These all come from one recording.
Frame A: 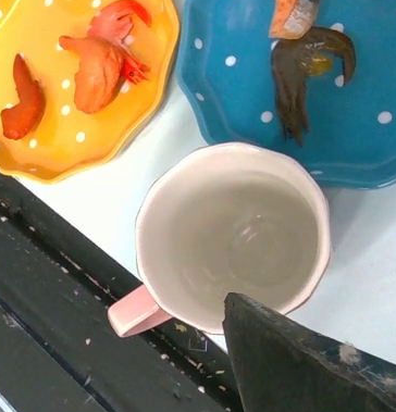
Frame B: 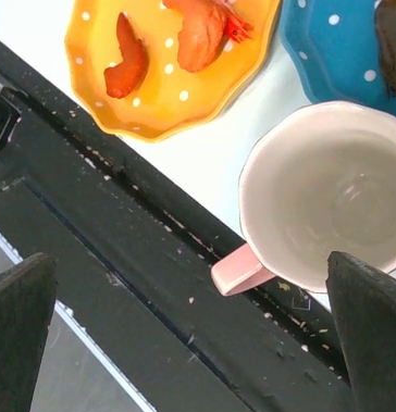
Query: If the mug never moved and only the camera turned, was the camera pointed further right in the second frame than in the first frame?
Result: no
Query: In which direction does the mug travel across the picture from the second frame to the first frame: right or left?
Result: left
